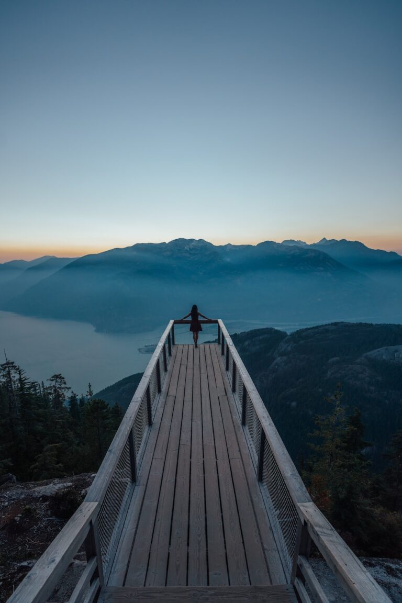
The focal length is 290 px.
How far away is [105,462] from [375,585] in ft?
6.80

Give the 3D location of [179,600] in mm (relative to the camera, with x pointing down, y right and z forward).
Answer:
(2297, -167, 2191)

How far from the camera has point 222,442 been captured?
454cm

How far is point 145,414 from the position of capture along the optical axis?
4.59m

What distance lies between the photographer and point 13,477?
9.43m

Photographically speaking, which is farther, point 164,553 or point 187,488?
point 187,488

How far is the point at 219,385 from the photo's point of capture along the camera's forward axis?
6.71m

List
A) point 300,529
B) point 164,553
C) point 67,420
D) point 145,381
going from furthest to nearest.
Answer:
point 67,420 → point 145,381 → point 164,553 → point 300,529

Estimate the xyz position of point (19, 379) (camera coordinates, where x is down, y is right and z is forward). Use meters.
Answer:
(7.60, -17.74, 27.92)

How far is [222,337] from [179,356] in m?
1.44

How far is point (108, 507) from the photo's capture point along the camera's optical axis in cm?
261

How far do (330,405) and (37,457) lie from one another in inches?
2738

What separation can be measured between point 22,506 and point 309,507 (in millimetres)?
5517

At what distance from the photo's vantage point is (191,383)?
688cm

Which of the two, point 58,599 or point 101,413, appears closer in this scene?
point 58,599

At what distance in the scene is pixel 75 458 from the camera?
24656mm

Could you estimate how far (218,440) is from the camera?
15.0 feet

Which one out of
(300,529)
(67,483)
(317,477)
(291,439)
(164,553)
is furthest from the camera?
(291,439)

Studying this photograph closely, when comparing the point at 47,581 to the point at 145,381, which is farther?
the point at 145,381

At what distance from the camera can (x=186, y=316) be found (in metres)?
8.82

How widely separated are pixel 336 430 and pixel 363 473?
3.43 m

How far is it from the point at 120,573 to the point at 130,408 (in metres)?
1.60

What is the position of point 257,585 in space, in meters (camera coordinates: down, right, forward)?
(2.25, 0.45, 2.26)
